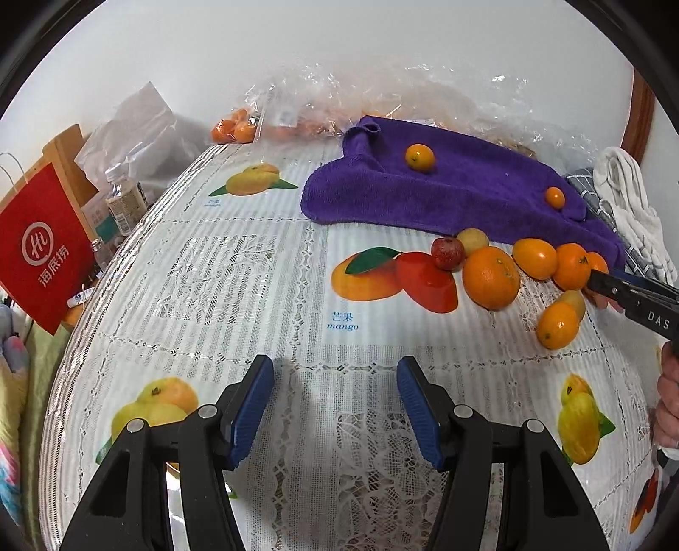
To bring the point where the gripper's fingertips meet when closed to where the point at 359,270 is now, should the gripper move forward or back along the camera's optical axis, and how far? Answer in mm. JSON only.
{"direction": "forward", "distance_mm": 35}

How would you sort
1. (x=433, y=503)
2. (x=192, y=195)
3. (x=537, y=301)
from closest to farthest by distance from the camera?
1. (x=433, y=503)
2. (x=537, y=301)
3. (x=192, y=195)

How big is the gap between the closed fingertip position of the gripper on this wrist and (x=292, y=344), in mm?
23

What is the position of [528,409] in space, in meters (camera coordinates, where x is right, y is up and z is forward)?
(0.108, -0.064, 0.105)

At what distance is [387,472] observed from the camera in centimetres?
9.2

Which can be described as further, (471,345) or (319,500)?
(471,345)

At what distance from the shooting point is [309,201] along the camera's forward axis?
0.622ft

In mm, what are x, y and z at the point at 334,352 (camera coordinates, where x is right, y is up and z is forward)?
(0, -29, 129)

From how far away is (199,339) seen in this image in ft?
0.42

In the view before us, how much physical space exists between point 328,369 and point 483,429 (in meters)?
0.08

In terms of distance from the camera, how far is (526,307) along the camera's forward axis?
15.1 centimetres

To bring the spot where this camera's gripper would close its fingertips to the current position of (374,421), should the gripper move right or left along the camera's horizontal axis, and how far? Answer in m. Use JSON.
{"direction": "right", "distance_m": 0.018}

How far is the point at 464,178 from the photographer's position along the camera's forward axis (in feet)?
0.84

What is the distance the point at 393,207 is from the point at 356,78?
0.32 metres

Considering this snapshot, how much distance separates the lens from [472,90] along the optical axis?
0.29 meters

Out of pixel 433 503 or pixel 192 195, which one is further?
pixel 192 195

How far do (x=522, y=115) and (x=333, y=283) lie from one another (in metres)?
0.45

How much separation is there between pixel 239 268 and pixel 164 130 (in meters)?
0.37

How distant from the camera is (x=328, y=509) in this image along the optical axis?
80mm

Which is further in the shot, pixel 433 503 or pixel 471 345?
pixel 471 345

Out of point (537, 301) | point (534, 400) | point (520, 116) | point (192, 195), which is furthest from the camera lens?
point (520, 116)

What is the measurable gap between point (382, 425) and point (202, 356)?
97mm

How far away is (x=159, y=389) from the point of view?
0.11 metres

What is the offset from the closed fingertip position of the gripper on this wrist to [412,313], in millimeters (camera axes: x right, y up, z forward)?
(45, 24, 15)

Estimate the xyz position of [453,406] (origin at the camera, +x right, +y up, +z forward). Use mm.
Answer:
(38, -36, 73)

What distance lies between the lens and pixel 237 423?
0.07m

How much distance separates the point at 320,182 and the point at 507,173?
1.002 ft
